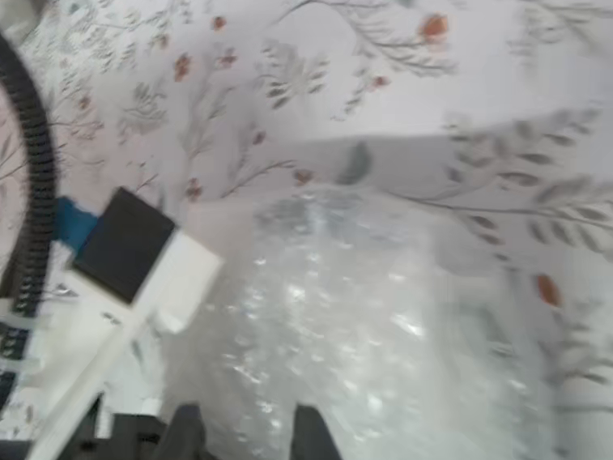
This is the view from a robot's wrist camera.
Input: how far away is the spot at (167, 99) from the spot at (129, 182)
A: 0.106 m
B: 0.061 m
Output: B: 0.061 m
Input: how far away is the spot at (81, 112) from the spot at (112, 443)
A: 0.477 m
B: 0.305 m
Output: B: 0.305 m
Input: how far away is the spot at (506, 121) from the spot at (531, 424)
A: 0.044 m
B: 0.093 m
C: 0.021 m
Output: B: 0.093 m
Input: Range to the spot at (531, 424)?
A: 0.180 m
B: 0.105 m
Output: A: 0.180 m
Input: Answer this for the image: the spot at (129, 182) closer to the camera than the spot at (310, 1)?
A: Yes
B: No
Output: B: No
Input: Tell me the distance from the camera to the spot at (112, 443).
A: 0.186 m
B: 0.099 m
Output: A: 0.186 m
